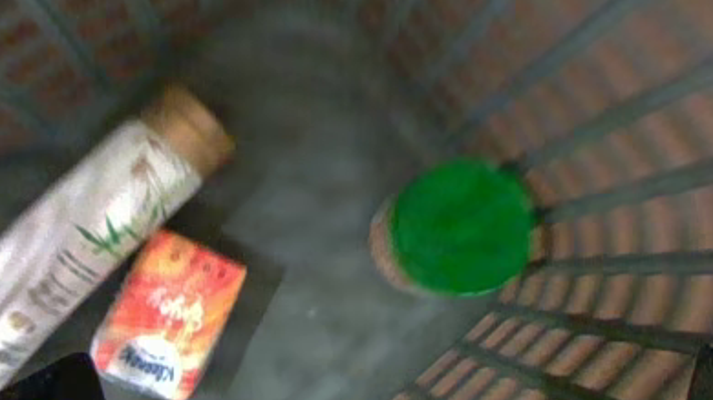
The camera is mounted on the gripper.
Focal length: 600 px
If the picture loses rows of pixels from its bottom, does the gold cap at pixel <176, 115> outlast the orange snack packet at pixel <156, 336>?
1: yes
2: no
1
Measuring in pixels up from the bottom edge of the photo, is the orange snack packet at pixel <156, 336> at a greater height than the gold cap at pixel <176, 115>?
1: yes
2: no
2
To set a sponge in the same half of the image as the gold cap at pixel <176, 115>, should the robot put it in the right or left half?
1: right
2: left
2
